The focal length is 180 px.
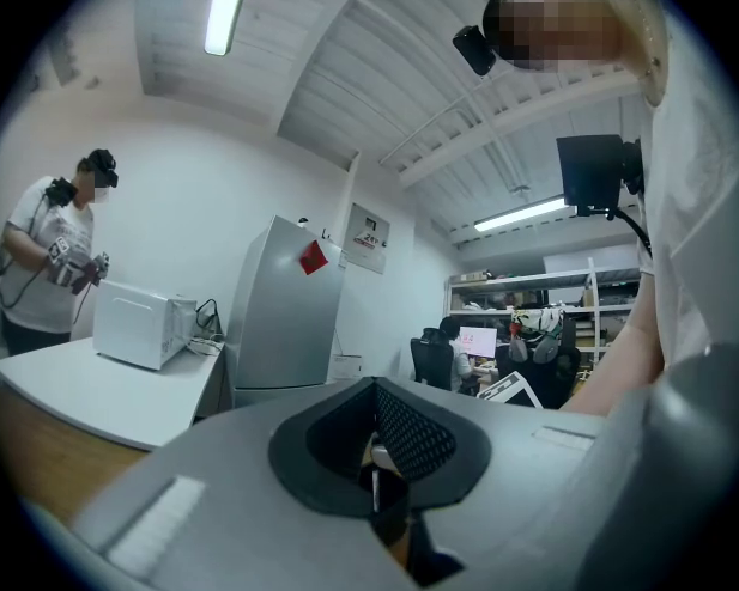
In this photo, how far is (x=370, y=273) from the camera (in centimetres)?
168.2

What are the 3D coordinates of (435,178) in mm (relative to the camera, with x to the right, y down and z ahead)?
(836, -1499, 1989)

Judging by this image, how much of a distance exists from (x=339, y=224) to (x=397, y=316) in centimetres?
107.8

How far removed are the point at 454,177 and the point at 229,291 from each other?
2656mm

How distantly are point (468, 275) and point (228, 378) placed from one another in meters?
2.93

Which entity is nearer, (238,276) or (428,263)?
(238,276)

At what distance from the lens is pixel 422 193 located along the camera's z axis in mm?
2289

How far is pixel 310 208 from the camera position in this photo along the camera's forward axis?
1.57 m

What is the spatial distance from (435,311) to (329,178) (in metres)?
2.27

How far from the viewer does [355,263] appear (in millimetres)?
1581

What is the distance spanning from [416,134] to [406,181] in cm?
59.0

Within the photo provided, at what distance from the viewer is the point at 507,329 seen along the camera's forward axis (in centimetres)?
221.7

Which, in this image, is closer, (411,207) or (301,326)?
(301,326)

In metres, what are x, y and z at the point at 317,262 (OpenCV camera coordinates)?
(-0.289, -0.184, 0.984)

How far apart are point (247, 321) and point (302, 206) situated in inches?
48.93

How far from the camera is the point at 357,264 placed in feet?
5.23

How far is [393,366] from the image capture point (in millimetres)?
1791

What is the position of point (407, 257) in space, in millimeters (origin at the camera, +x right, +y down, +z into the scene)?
(437, -433, 2012)

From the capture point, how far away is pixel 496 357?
101.8cm

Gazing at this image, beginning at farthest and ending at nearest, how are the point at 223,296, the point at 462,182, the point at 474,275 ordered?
the point at 474,275 → the point at 462,182 → the point at 223,296

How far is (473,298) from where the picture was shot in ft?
9.31

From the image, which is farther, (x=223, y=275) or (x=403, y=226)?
(x=403, y=226)

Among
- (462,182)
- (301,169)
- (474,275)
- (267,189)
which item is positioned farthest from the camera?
(474,275)
